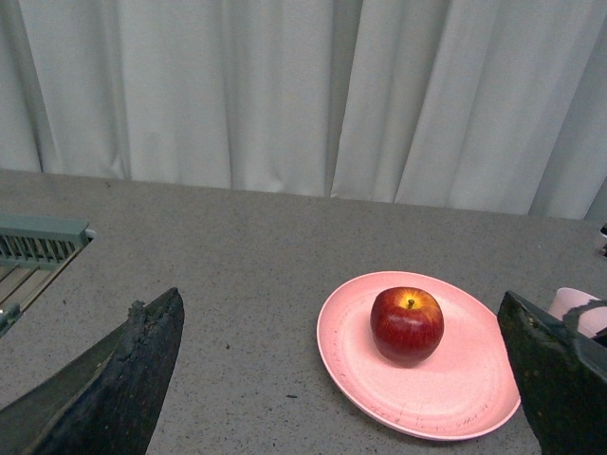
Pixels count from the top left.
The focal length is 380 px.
Question: Reading the photo right to left like a line of Arabic text, do you come to the apple after or before the photo's centre?
[A] after [B] before
Answer: B

Question: Should a stitched panorama frame go on the left or right edge to reveal more space on the apple's side of the gripper?
[A] left [B] right
Answer: B

